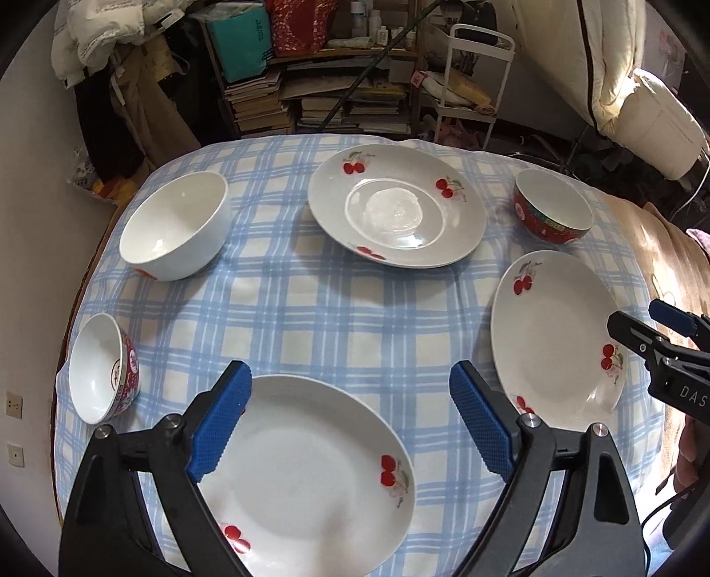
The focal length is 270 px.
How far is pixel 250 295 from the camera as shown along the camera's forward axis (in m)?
0.245

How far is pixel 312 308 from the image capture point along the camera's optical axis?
0.763 ft

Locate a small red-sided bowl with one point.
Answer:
(100, 369)

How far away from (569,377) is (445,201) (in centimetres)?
23.9

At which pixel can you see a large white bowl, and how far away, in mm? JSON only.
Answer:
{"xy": [173, 231], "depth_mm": 276}

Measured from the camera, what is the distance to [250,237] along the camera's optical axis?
0.910ft

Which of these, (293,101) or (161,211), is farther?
(293,101)

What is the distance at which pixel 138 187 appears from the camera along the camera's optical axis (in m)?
0.746

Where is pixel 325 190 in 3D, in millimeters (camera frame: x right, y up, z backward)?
(-27, 103, -275)

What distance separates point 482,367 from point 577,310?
0.477 ft

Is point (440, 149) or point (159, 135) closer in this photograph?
point (440, 149)

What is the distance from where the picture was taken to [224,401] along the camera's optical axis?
0.080 metres

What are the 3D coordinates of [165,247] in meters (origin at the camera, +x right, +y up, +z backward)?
(-0.220, 0.048, -0.267)

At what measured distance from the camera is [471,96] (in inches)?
23.29

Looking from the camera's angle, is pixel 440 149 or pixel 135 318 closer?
pixel 135 318

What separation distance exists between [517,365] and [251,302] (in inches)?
9.83

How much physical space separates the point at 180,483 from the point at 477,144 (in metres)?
1.259

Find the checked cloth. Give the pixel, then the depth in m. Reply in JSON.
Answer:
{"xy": [337, 311], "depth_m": 0.230}

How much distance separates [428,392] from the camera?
202 mm

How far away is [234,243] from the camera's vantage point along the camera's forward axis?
277 millimetres
